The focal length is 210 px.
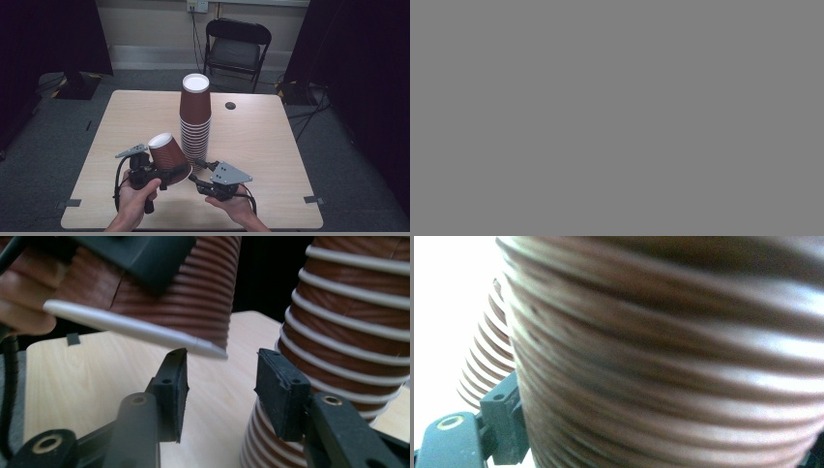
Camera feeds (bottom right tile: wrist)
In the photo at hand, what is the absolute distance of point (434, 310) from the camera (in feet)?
0.85

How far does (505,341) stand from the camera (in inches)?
6.44

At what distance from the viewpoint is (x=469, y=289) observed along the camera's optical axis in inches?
12.47

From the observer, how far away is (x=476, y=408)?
0.21 metres

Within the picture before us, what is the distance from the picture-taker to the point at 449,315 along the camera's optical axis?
27.0 centimetres

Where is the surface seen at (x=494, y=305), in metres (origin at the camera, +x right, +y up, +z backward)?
(-0.093, 0.035, -0.156)

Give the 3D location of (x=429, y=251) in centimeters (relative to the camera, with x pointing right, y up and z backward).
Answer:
(-28.7, 15.3, -31.5)

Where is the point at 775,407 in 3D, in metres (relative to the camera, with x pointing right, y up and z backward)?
(0.041, -0.014, -0.054)

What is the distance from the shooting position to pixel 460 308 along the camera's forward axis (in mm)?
286

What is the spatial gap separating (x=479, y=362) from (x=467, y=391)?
0.04m

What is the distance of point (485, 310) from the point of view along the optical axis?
16.3 centimetres

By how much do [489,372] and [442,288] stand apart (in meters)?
0.20

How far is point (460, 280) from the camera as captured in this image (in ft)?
1.04

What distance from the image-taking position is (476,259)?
372mm

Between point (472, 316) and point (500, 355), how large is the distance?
0.555 ft
